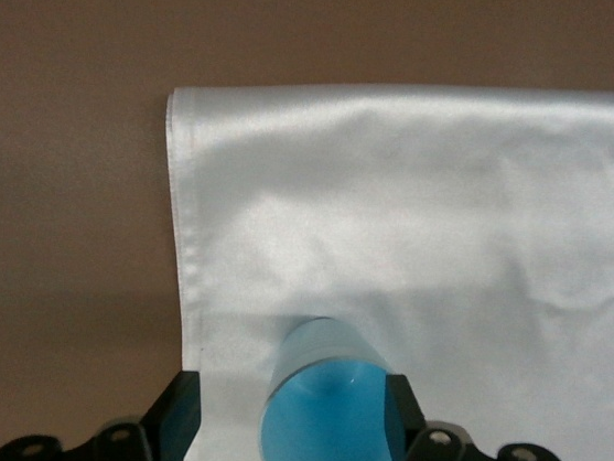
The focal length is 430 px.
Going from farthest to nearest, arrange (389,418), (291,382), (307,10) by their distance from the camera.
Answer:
1. (291,382)
2. (307,10)
3. (389,418)

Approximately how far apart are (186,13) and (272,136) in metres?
0.088

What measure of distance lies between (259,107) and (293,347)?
134 mm

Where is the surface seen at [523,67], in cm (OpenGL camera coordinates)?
(13.2, 10.0, -25.9)

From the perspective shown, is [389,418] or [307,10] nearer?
[389,418]

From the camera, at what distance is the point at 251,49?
25.2cm

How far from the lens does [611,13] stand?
25.8 cm

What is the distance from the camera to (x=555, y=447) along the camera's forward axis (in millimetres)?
287

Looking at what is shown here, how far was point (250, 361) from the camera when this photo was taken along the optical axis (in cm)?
27.1

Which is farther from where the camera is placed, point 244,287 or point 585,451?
point 585,451

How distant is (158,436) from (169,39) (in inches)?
8.55

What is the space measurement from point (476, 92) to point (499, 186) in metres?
0.059

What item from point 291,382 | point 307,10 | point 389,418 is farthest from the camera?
point 291,382

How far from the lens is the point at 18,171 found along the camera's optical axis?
0.839 feet

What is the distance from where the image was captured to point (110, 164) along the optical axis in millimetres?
257

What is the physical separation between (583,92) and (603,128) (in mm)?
26

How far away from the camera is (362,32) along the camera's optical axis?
253mm

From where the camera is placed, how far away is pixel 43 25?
0.809 feet

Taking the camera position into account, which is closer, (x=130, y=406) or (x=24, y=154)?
(x=24, y=154)

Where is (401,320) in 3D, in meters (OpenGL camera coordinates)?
(0.061, -0.058, -0.272)

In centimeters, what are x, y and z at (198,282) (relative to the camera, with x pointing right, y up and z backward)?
(-6.6, -3.2, -26.2)

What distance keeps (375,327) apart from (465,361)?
0.218ft

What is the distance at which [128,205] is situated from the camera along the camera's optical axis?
26.1 cm
